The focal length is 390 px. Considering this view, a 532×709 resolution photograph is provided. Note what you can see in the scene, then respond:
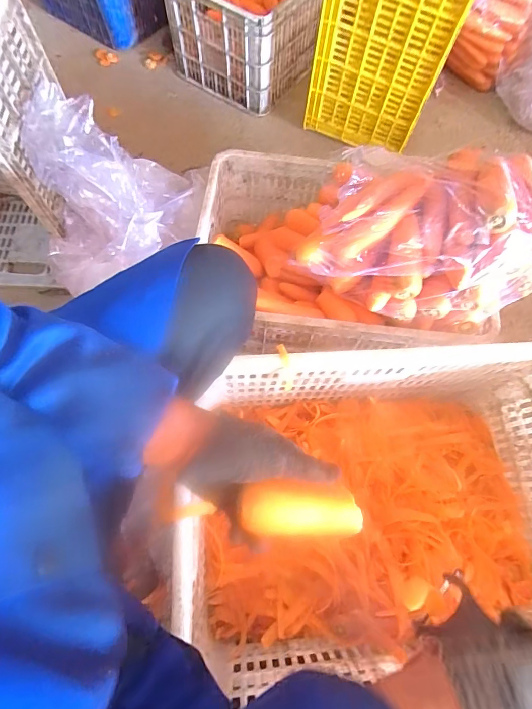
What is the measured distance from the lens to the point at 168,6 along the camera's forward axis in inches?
41.06

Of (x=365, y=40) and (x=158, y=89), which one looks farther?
(x=158, y=89)

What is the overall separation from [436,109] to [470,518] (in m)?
1.178

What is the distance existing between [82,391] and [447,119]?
1.371 metres

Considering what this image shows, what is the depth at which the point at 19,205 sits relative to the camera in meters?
0.986

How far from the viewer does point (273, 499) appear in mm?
332

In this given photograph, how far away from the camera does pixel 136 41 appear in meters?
1.219

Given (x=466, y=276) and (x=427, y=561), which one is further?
(x=427, y=561)

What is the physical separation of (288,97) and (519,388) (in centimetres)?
108.9

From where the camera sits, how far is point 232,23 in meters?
0.934

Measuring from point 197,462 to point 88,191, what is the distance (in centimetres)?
61.9

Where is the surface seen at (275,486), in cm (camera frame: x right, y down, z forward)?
(0.8, 11.2, 33.5)

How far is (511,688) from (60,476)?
1.119 feet

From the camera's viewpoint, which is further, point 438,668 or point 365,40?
point 365,40

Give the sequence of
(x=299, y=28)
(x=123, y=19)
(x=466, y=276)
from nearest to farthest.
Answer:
(x=466, y=276)
(x=299, y=28)
(x=123, y=19)

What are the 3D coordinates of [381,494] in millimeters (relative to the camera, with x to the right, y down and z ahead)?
(202, 244, 686)

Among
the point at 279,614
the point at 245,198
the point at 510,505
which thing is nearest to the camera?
the point at 279,614

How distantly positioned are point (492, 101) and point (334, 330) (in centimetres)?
114.4

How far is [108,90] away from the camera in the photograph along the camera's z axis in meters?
1.242

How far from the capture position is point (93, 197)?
2.406 feet

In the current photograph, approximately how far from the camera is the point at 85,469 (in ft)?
1.036

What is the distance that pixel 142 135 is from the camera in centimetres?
125.2

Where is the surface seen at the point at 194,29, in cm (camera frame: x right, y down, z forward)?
(-20.0, -90.0, 104.1)
